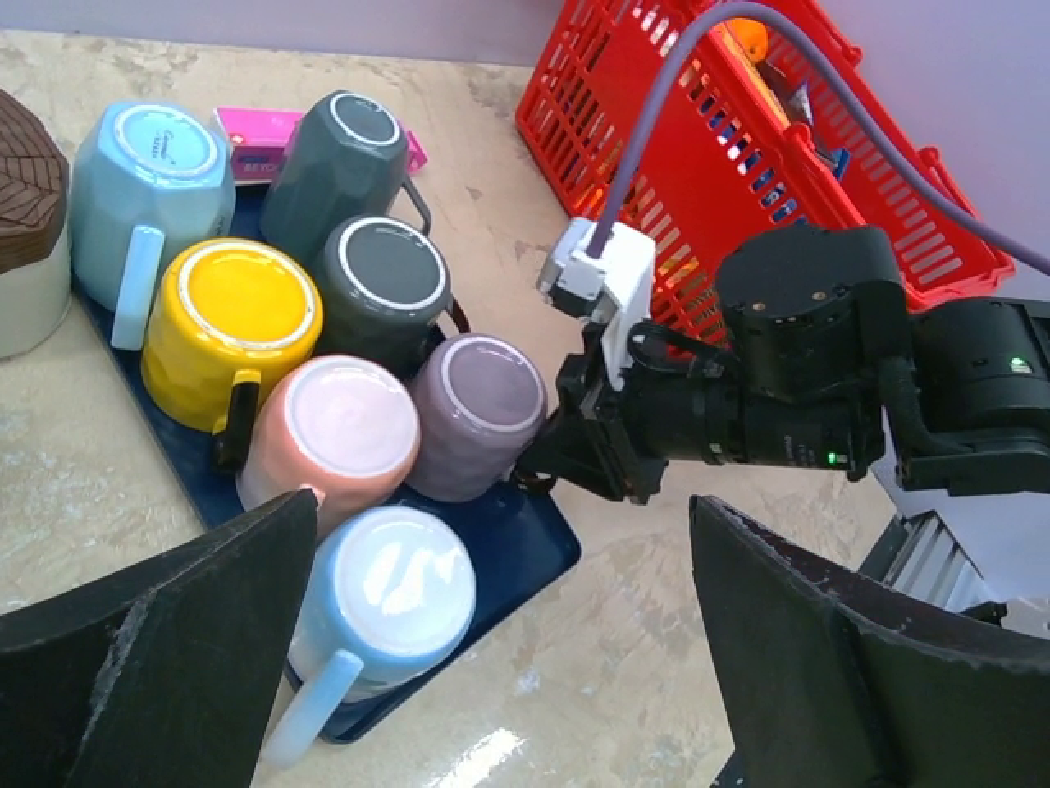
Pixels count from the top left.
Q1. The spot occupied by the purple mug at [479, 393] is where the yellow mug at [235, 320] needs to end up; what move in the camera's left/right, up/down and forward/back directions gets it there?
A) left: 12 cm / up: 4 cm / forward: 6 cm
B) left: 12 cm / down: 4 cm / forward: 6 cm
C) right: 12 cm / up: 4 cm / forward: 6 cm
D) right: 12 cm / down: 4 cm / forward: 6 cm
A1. D

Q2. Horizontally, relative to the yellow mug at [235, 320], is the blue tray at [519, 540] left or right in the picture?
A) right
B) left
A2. A

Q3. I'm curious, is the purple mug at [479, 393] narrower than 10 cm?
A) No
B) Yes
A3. B

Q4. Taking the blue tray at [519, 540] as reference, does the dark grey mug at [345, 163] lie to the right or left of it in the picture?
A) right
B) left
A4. B

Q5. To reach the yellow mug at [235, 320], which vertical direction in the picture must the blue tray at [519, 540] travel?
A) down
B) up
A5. B

